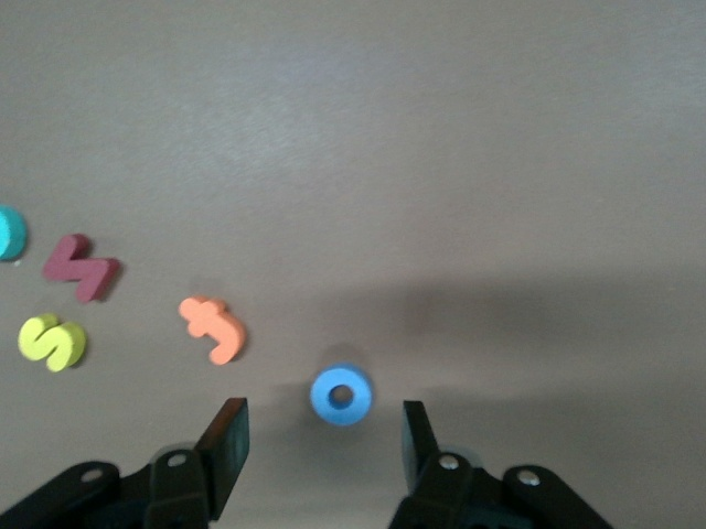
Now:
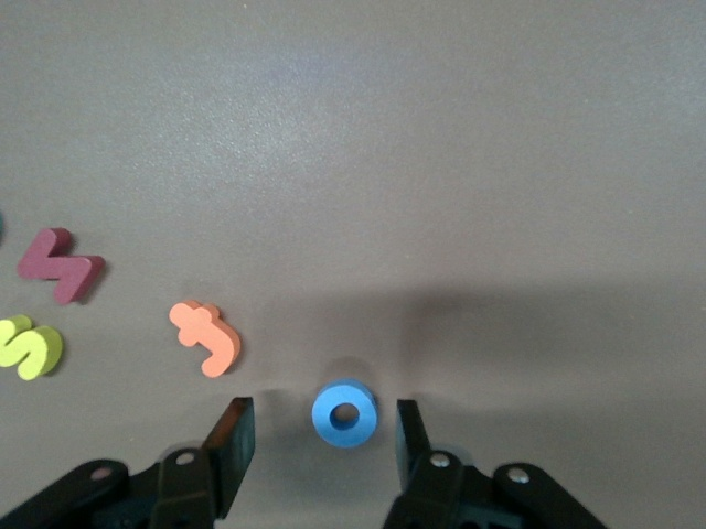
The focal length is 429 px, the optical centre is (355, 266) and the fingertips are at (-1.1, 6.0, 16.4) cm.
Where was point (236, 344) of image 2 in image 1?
[241, 334]
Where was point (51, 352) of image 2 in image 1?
[75, 345]
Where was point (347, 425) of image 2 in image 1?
[343, 405]
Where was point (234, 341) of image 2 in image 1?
[239, 331]
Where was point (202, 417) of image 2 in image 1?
[210, 403]
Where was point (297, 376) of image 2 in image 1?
[297, 361]
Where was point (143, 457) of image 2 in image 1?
[147, 451]
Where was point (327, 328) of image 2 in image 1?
[323, 317]
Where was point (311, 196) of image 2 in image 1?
[304, 197]
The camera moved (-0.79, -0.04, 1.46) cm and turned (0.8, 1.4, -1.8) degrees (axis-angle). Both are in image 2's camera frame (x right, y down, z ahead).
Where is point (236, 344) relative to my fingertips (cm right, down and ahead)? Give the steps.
Same point in image 1: (241, 334)
Lens distortion: small
Without the rotation = (241, 334) rotated by (-0.8, -1.4, 1.8) degrees = (227, 337)
Parallax in x = 227 − 236 = -9 px, too small to triangulate
Estimated depth ≈ 16.3 cm
Right of the camera = (x − centre x) × depth / focal length = (236 − 355) × 16.3 / 429 = -4.5 cm
Down from the camera = (y − centre y) × depth / focal length = (344 − 266) × 16.3 / 429 = 3.0 cm
From the fingertips = (right, down, depth) − fingertips = (-4.5, 3.0, 16.3) − (-1.1, 6.0, 16.4) = (-3.4, -3.0, -0.1) cm
Between the fingers? no
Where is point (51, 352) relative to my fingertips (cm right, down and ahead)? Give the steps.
Same point in image 1: (75, 345)
Lens distortion: small
Without the rotation = (75, 345) rotated by (-0.8, -1.4, 1.8) degrees = (57, 343)
Parallax in y = 343 − 352 = -9 px, too small to triangulate
Estimated depth ≈ 16.8 cm
Right of the camera ≈ -12.1 cm
Down from the camera ≈ 3.4 cm
From the fingertips = (right, down, depth) − fingertips = (-12.1, 3.4, 16.8) − (-1.1, 6.0, 16.4) = (-11.0, -2.6, 0.4) cm
Between the fingers? no
